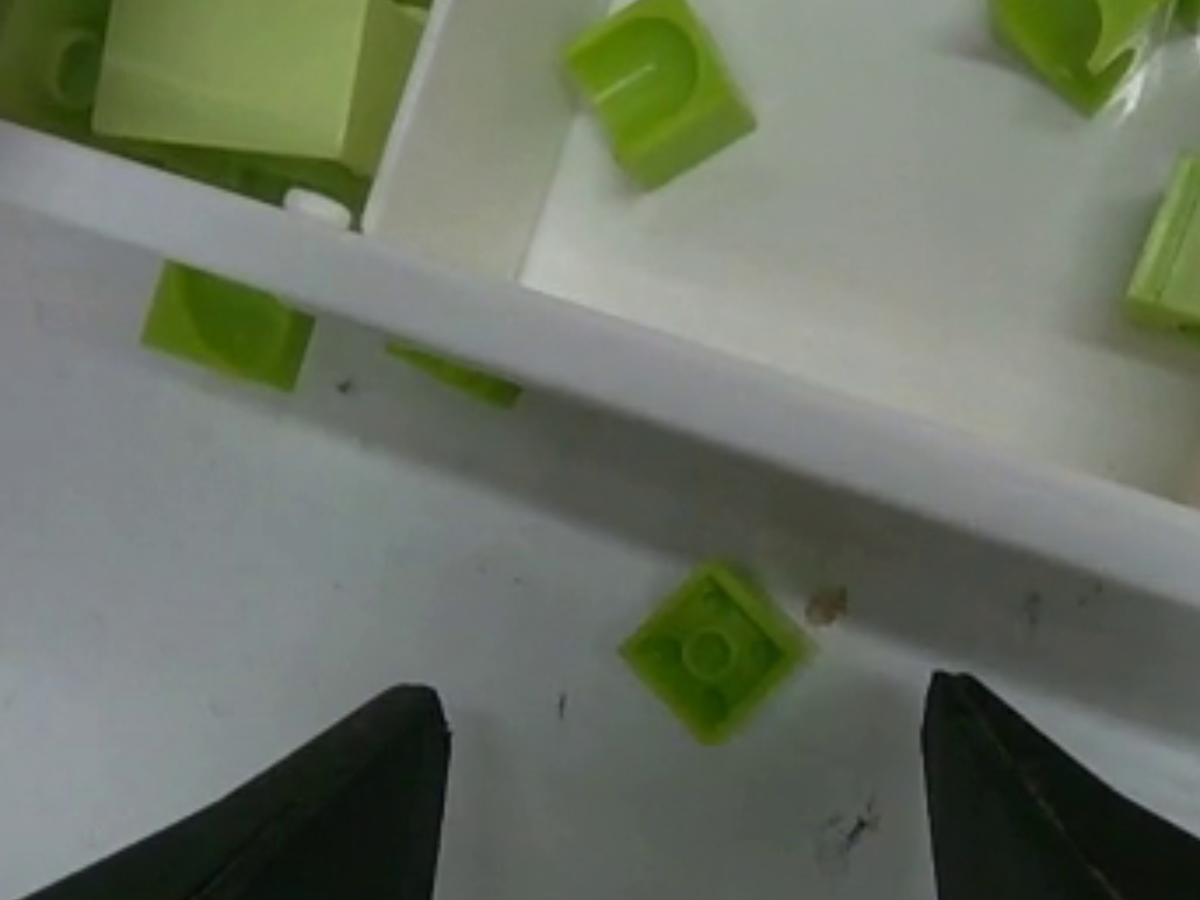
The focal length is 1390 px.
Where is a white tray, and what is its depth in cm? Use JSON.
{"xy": [1005, 499], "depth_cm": 10.3}
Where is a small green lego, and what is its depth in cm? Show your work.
Location: (718, 646)
Opposite edges: (664, 702), (768, 598)
Size in the image = √((768 - 664)² + (702 - 598)²) = 147 px
Actual size ≈ 1.7 cm
Distance = focal length · actual size / size in the image = 1390 · 1.7 / 147 = 16.1 cm
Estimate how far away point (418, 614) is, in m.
0.181
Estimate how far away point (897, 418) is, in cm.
10.6
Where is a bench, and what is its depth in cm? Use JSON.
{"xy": [29, 667], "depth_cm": 19.4}
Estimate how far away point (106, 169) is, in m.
0.121
